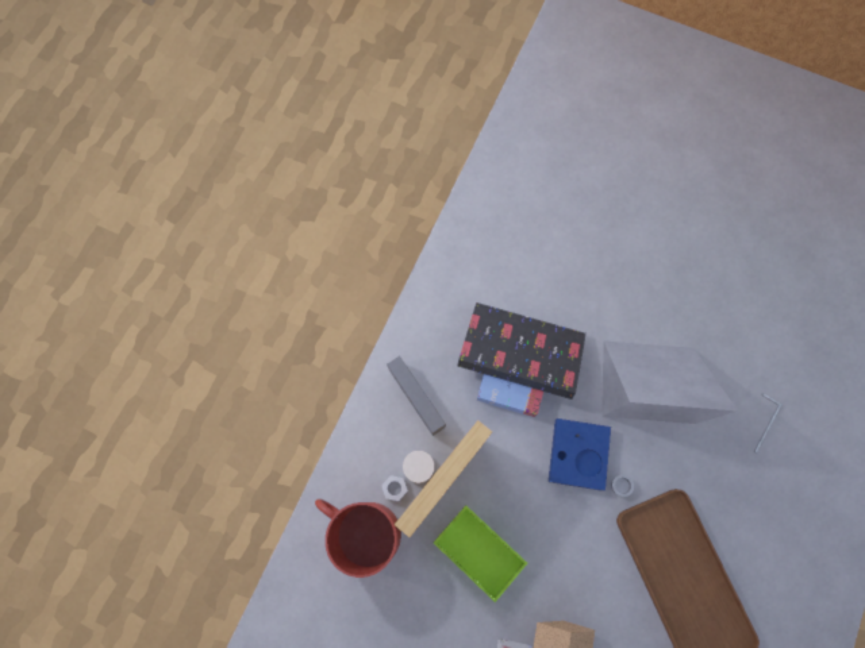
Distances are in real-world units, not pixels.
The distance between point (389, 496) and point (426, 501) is 15.1 cm.
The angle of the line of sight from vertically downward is 15 deg.
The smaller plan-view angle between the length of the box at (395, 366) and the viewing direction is 33 deg.
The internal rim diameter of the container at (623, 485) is 2.3 cm.
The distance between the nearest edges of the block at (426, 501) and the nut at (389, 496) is 1.9 cm.
